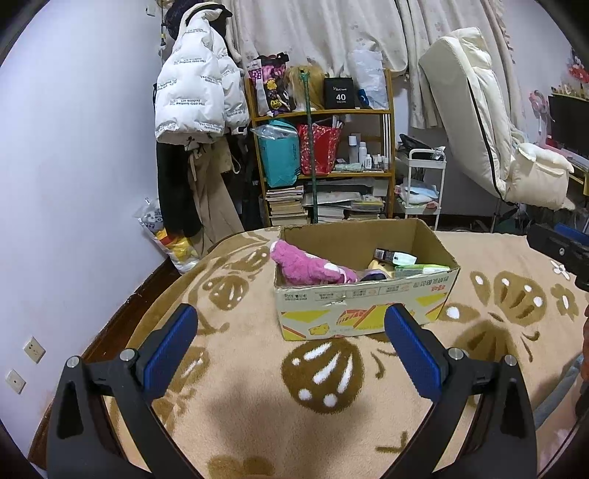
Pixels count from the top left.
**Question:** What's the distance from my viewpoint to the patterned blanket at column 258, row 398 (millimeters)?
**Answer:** 234

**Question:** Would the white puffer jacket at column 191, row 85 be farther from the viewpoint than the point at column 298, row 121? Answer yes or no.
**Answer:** No

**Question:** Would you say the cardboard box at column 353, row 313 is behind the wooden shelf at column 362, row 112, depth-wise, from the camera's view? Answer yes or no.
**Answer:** No

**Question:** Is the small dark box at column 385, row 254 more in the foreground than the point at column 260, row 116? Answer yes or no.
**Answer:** Yes

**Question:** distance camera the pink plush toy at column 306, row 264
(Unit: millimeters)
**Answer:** 272

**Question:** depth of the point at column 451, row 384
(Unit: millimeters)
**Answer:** 48

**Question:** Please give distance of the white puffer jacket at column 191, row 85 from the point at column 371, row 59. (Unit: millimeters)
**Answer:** 843

